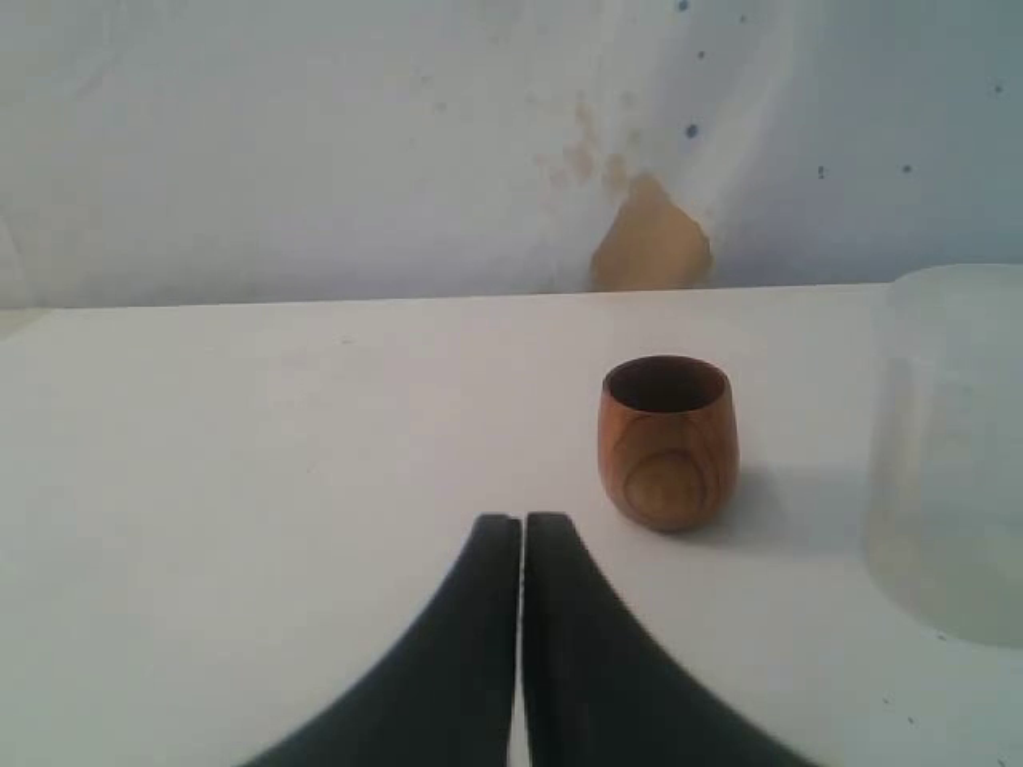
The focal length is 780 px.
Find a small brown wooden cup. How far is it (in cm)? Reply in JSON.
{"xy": [668, 440], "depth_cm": 38.8}
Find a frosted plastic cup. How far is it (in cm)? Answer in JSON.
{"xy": [943, 531], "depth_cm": 40.2}
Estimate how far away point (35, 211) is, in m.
0.82
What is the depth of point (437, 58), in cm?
70.7
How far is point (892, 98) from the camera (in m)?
0.67
